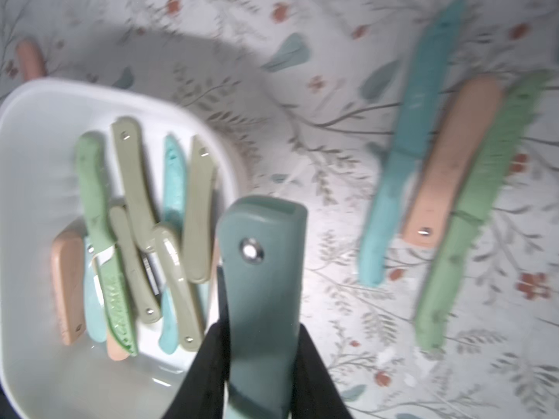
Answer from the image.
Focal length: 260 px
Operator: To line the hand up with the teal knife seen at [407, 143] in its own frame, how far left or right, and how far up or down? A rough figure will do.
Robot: Move the gripper 90 mm to the right and 39 mm up.
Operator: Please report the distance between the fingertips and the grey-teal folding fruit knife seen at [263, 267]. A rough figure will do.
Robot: It measures 40 mm.
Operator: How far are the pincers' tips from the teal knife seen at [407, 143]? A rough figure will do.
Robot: It measures 138 mm.
